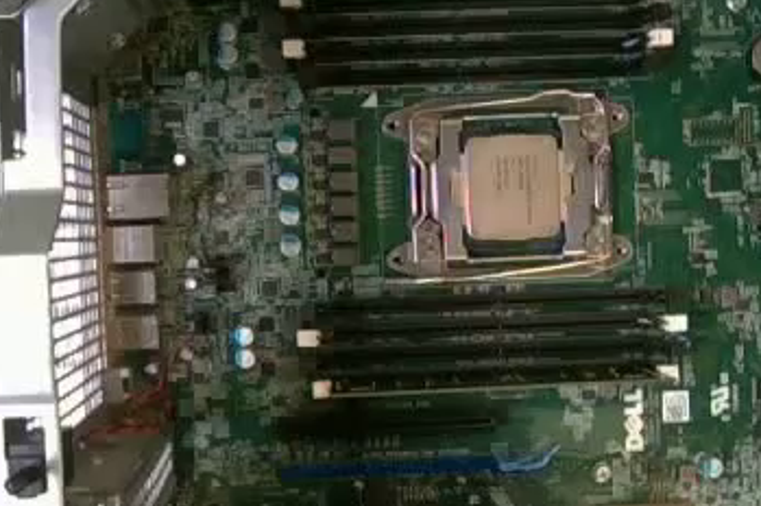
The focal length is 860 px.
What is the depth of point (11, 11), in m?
0.222
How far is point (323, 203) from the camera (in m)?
0.356
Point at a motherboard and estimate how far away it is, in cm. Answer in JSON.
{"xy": [489, 241], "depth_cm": 35.2}
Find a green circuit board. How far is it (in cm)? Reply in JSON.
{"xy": [727, 155], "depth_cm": 35.5}
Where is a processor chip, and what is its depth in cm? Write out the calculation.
Pixel: (509, 166)
Opposite edges: (510, 133), (514, 240)
Span in pixels = √((514 - 510)² + (240 - 133)²) = 107 px
Physical span ≈ 4.3 cm
Depth = focal length × physical span / span in pixels = 860 × 4.3 / 107 = 34.6 cm
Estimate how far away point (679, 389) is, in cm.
35.7
